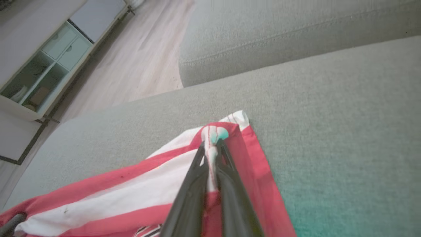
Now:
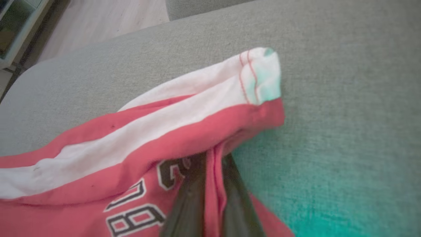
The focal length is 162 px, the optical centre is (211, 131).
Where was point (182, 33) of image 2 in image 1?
[192, 100]
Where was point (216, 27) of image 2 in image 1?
[216, 96]
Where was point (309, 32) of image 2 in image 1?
[278, 99]
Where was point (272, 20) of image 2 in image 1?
[253, 91]
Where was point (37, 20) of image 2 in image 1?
[70, 79]
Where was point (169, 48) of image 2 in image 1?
[183, 110]
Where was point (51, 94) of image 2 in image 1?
[88, 145]
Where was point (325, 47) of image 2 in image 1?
[288, 109]
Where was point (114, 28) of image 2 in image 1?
[135, 84]
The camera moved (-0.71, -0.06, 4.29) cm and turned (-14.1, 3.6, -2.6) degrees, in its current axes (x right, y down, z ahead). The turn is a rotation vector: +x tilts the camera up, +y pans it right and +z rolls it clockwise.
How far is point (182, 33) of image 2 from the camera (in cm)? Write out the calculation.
Match in image 1: (192, 100)
Lens distortion: small
With the camera's turn undone = (192, 100) rotated by (14.1, -3.6, 2.6) degrees = (182, 54)
Parallax in y = 54 - 33 = 21 px
Pixels from centre = 54 - 131 = -77 px
Depth = (focal length * move down - pixels from centre * move ahead) / parallax = (162 * (-0.06) - (-77) * 4.29) / 21 = (-9.72 - (-330.33)) / 21 = 320.61 / 21 = 15.3 cm
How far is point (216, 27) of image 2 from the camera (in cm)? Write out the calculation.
Match in image 1: (216, 96)
Lens distortion: small
With the camera's turn undone = (216, 96) rotated by (14.1, -3.6, 2.6) degrees = (208, 51)
Parallax in y = 51 - 27 = 24 px
Pixels from centre = 51 - 131 = -80 px
Depth = (focal length * move down - pixels from centre * move ahead) / parallax = (162 * (-0.06) - (-80) * 4.29) / 24 = (-9.72 - (-343.2)) / 24 = 333.48 / 24 = 13.9 cm
